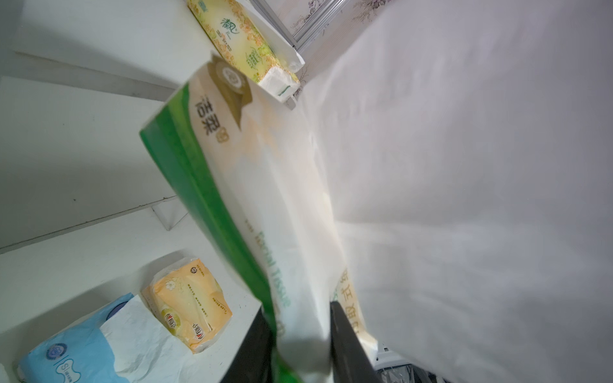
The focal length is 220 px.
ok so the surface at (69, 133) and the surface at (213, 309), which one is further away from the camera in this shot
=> surface at (213, 309)
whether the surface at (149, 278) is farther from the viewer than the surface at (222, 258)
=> Yes.
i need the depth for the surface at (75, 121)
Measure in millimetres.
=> 251
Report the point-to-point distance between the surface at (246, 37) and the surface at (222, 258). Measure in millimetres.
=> 236
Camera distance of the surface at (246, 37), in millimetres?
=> 229
